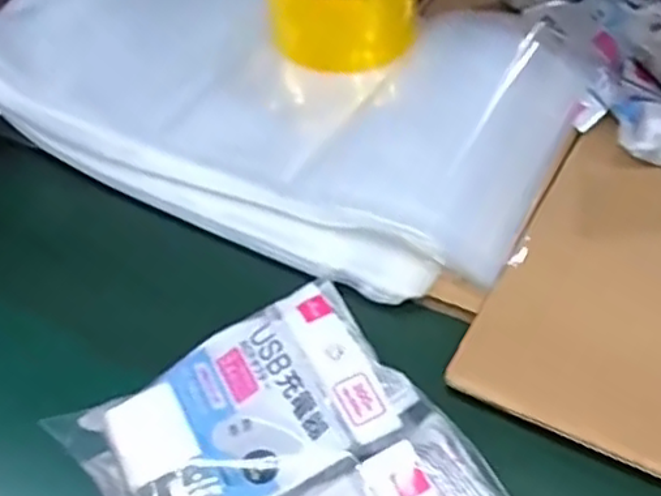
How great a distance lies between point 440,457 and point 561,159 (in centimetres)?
26.0

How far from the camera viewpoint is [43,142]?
1.843 ft

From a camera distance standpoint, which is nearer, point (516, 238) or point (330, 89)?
point (516, 238)

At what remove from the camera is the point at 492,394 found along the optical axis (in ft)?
1.381

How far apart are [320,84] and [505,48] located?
0.134 meters

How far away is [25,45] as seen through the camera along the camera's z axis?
590 millimetres

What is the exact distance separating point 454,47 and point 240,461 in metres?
0.346

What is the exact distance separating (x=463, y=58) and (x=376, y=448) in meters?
0.307

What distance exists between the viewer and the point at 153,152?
547mm

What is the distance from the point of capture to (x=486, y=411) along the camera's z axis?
0.420m

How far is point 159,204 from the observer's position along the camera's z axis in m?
0.546

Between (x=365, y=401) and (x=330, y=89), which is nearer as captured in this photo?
(x=365, y=401)

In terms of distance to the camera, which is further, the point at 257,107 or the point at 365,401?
the point at 257,107

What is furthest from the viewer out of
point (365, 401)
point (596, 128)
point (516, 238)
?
point (596, 128)

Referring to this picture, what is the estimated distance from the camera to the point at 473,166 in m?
0.503

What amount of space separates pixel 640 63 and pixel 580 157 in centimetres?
9.6

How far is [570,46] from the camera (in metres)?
0.558

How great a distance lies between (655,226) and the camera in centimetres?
49.9

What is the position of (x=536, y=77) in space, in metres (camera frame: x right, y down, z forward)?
(0.145, -0.118, 0.544)

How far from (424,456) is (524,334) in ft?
0.382

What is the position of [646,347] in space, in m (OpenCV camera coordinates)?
(0.190, 0.060, 0.446)

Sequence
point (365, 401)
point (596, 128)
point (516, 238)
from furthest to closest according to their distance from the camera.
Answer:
point (596, 128) > point (516, 238) > point (365, 401)

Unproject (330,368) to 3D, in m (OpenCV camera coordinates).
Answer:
(0.001, 0.060, 0.383)
